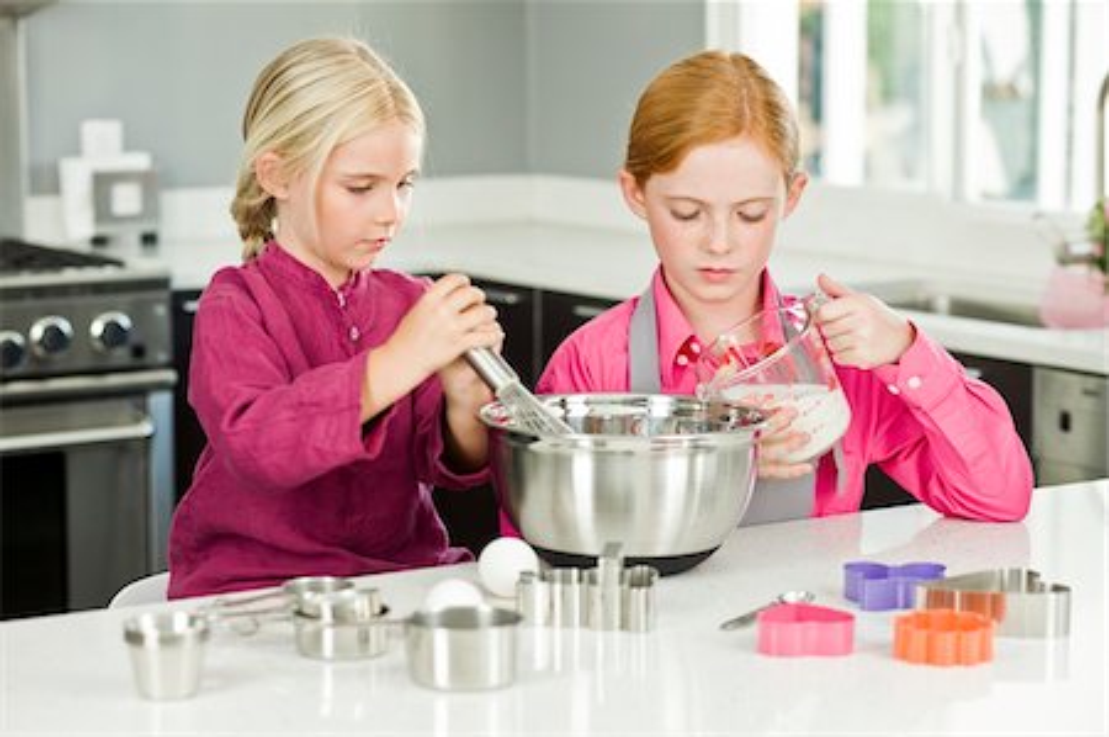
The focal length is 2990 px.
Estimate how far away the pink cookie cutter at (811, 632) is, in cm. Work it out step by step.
Edges: (757, 630), (854, 630)
True size across the line of sight ~ 7.4 cm
Size in pixels = 854 - 757 = 97 px
Distance from the camera = focal length * true size / size in pixels = 2990 * 7.4 / 97 = 228.1 cm
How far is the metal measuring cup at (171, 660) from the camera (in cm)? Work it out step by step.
Edges: (166, 609), (166, 701)
True size across the line of sight ~ 6.6 cm
Size in pixels = 701 - 609 = 92 px
Distance from the camera = focal length * true size / size in pixels = 2990 * 6.6 / 92 = 214.5 cm
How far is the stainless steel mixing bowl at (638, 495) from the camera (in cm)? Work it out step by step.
Edges: (494, 471), (754, 488)
True size across the line of sight ~ 21.3 cm
Size in pixels = sqrt((754 - 494)**2 + (488 - 471)**2) = 261 px
Distance from the camera = focal length * true size / size in pixels = 2990 * 21.3 / 261 = 244.0 cm
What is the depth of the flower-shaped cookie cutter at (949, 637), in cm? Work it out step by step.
Edges: (893, 637), (994, 637)
True size across the line of sight ~ 7.6 cm
Size in pixels = 994 - 893 = 101 px
Distance from the camera = focal length * true size / size in pixels = 2990 * 7.6 / 101 = 225.0 cm
